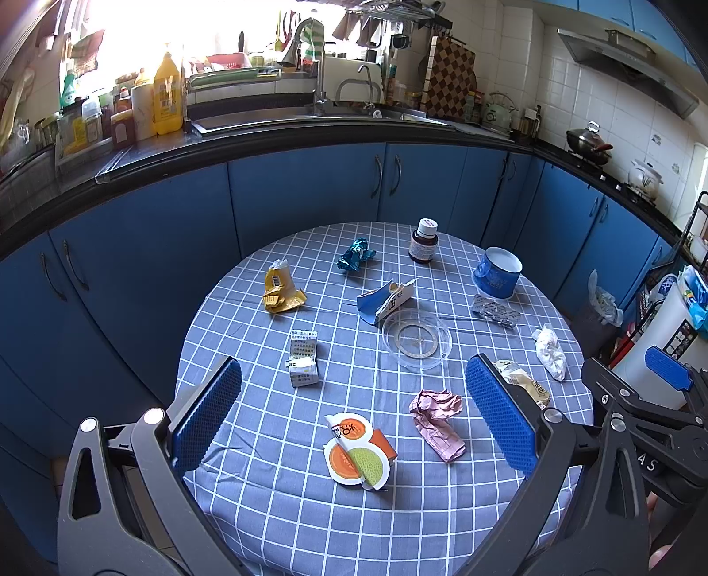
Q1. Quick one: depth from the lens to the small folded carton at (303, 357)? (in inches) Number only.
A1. 11.7

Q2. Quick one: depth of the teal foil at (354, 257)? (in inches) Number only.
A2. 15.9

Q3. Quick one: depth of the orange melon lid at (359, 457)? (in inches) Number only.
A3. 7.6

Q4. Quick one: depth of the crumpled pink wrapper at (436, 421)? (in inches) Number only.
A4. 9.7

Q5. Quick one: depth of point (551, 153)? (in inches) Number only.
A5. 47.3

